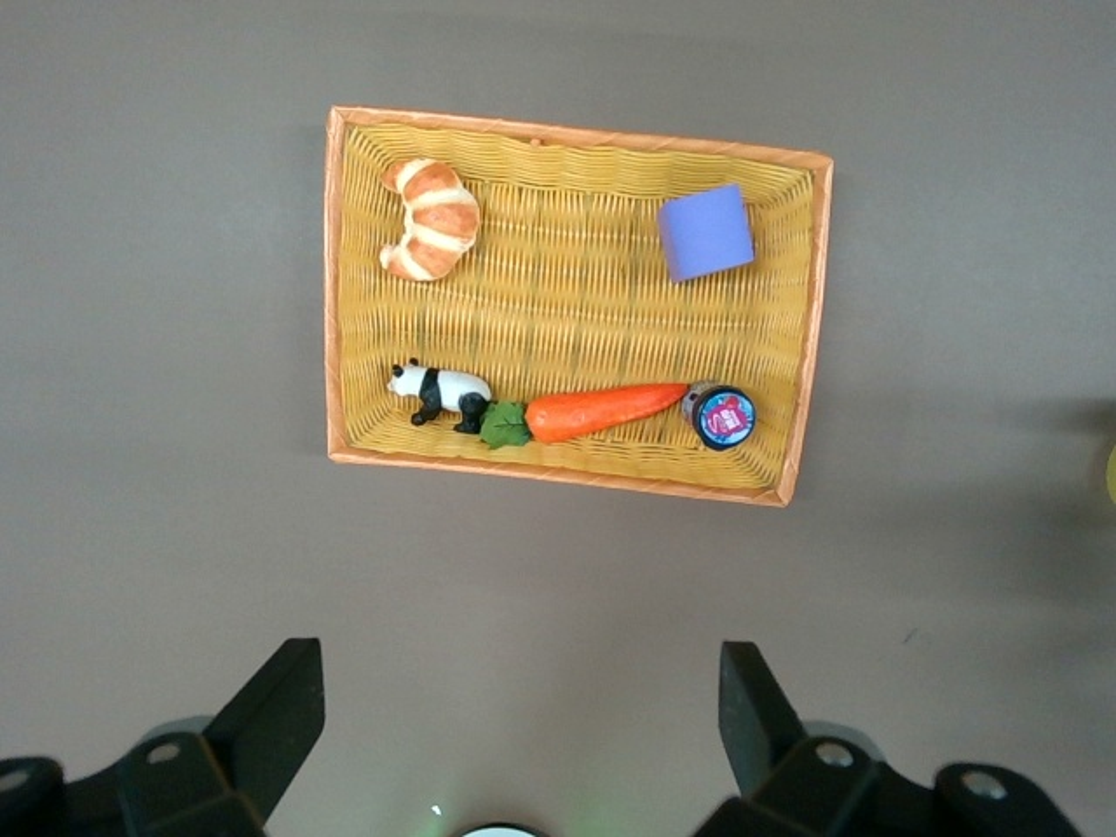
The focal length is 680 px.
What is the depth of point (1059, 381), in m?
0.609
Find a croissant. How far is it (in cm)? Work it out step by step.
Position in the image: (443, 213)
Opposite edges: (428, 280), (431, 161)
Size in pixels = sqrt((431 - 428)^2 + (280 - 161)^2) = 119 px
Real size: about 9.5 cm
Distance = focal length * real size / size in pixels = 680 * 9.5 / 119 = 54.3 cm
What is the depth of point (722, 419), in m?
0.528
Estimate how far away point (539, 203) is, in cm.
58.9
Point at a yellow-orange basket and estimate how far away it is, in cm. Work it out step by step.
Position in the image: (564, 300)
Opposite edges: (324, 281), (819, 330)
Size in pixels = sqrt((819 - 324)^2 + (330 - 281)^2) = 497 px
Real size: about 40.1 cm
Distance = focal length * real size / size in pixels = 680 * 40.1 / 497 = 54.9 cm
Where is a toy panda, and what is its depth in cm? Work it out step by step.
Position in the image: (462, 393)
Opposite edges: (387, 385), (485, 411)
Size in pixels = sqrt((485 - 387)^2 + (411 - 385)^2) = 101 px
Real size: about 9.0 cm
Distance = focal length * real size / size in pixels = 680 * 9.0 / 101 = 60.6 cm
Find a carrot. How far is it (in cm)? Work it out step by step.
Position in the image: (576, 414)
Opposite edges: (528, 423), (682, 397)
Size in pixels = sqrt((682 - 528)^2 + (423 - 397)^2) = 156 px
Real size: about 13.8 cm
Distance = focal length * real size / size in pixels = 680 * 13.8 / 156 = 60.2 cm
